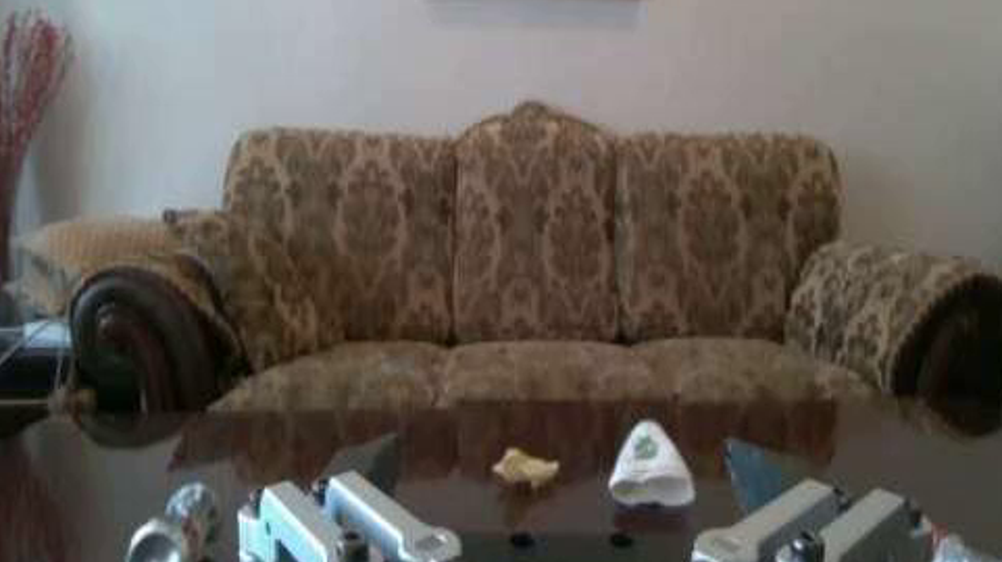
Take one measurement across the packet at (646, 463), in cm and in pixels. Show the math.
Real span: about 8.2 cm
Opposite edges: (617, 463), (684, 463)
Span in pixels = 684 - 617 = 67 px
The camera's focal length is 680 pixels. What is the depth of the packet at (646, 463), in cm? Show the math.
Depth = focal length * real span / span in pixels = 680 * 8.2 / 67 = 83.2 cm
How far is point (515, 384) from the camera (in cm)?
160.3
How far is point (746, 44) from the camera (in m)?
2.599
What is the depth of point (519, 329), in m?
2.154
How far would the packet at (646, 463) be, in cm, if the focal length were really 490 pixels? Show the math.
Depth = focal length * real span / span in pixels = 490 * 8.2 / 67 = 60.0 cm
